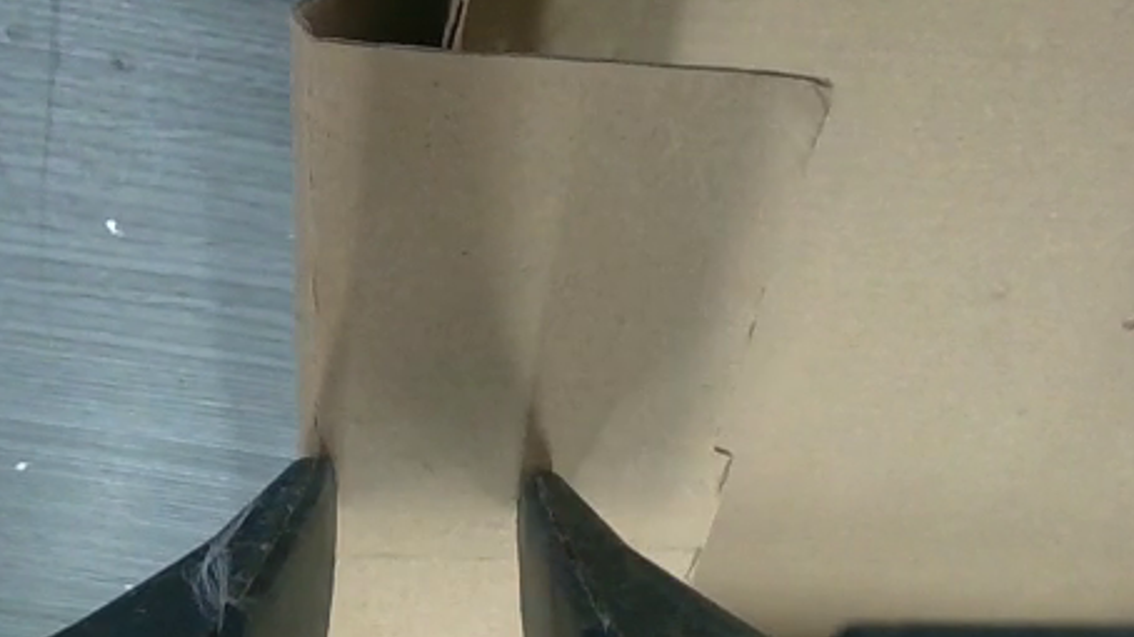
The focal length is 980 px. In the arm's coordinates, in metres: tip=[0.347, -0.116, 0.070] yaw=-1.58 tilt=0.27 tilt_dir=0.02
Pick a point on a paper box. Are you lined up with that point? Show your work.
Paper box: pixel (855, 38)
Where the gripper would land: (415, 473)
Gap right in the image ≈ 0.073 m
Gap up in the image ≈ 0.051 m
Image right, in the arm's axes = (cos(yaw), sin(yaw)) = (cos(-1.58), sin(-1.58)) = (-0.009, -1.000)
Image up, in the arm's axes = (-sin(yaw), cos(yaw)) = (1.000, -0.009)
Move = gap right * image right + gap up * image up = 0.073 * (-0.009, -1.000) + 0.051 * (1.000, -0.009) = (0.050, -0.073) m
Goal = tip + move = (0.347, -0.116) + (0.050, -0.073) = (0.397, -0.189) m
Length of the move = sqrt(0.050^2 + (-0.073)^2) = 0.088 m
Lined up (within 0.02 m)? 0.088 >= 0.02, so no
